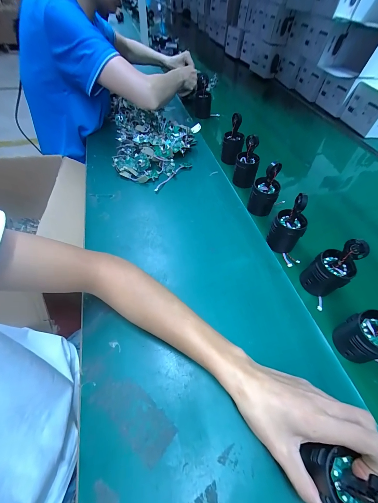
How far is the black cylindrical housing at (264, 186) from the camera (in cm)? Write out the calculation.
Endpoints: (274, 162), (257, 216)
Actual size ≈ 11.9 cm
Apparent size = √((274 − 257)² + (216 − 162)²) = 57 px
Focal length ≈ 210 px
Depth = focal length × actual size / apparent size = 210 × 11.9 / 57 = 43.8 cm
